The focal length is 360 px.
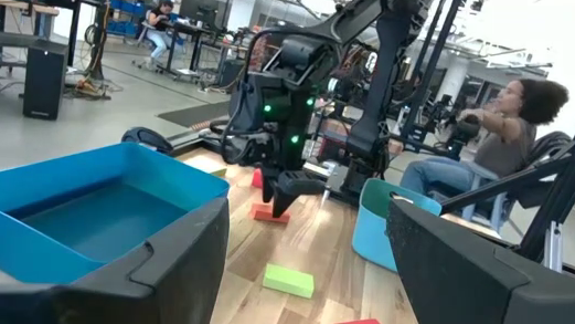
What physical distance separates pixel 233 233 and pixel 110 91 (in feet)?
14.66

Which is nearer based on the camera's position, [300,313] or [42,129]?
[300,313]

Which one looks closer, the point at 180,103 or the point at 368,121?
the point at 368,121

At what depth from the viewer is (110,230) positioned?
43.9 centimetres

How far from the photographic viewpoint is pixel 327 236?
1.969ft

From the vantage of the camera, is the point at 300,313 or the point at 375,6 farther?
the point at 375,6

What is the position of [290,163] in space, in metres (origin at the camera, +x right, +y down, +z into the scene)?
(0.005, 0.002, 0.545)

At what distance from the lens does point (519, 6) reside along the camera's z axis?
3.90 m

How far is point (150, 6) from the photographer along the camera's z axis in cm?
460.1

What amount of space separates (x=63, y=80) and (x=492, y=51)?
14.472 feet

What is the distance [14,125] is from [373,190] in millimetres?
3070

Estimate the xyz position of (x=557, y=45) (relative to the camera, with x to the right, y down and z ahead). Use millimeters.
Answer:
(2971, -1273, 3900)

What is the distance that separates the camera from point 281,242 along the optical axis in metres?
0.54

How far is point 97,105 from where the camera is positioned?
12.301 feet

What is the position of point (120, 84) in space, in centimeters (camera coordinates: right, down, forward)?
(-223.6, -103.6, 472.5)

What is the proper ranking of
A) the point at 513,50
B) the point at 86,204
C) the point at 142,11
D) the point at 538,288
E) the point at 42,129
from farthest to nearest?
the point at 142,11 > the point at 513,50 > the point at 42,129 > the point at 86,204 > the point at 538,288

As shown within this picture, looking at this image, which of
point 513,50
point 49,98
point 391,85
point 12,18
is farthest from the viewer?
point 513,50

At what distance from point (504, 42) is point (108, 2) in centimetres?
456.2

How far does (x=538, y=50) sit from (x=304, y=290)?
473.2 cm

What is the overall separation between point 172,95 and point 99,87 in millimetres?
1013

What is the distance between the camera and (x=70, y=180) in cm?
46.0

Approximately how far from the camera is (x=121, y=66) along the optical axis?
5.18m

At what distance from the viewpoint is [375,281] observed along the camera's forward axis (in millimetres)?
515
